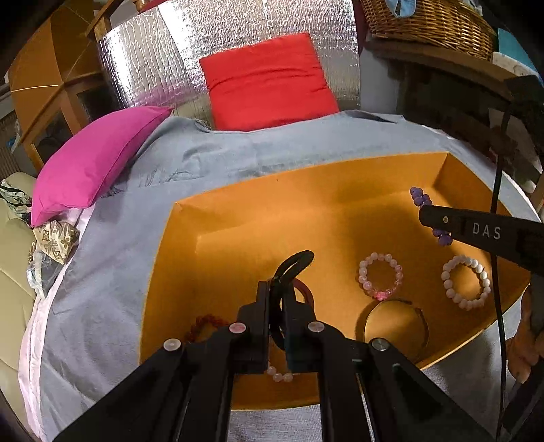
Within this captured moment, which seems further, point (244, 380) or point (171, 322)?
point (171, 322)

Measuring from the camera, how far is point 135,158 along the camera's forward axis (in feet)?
1.240

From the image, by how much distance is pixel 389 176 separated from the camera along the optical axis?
8.60 inches

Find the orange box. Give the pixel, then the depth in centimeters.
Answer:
[237,211], 23.7 centimeters

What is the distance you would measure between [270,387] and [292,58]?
31.62 inches

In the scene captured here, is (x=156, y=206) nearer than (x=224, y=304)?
No

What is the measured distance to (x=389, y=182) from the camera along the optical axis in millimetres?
223

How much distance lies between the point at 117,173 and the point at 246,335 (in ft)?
1.317

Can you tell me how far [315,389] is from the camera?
0.123m

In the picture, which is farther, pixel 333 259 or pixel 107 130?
pixel 107 130

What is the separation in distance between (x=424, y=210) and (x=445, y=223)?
0.027 metres

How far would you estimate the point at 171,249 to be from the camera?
0.192 metres

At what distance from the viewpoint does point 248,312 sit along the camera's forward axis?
0.092 metres

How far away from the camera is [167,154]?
38.6 cm

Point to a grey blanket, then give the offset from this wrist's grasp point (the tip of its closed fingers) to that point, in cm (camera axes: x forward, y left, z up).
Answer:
(112, 306), offset (7.7, 21.4, -6.3)

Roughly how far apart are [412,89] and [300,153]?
2.708ft

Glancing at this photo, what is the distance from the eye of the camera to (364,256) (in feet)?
0.625

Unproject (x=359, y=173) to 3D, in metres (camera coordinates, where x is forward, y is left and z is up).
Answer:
(0.213, -0.098, 0.067)

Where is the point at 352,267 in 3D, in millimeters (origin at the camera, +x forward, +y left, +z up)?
(187, -77, -32)
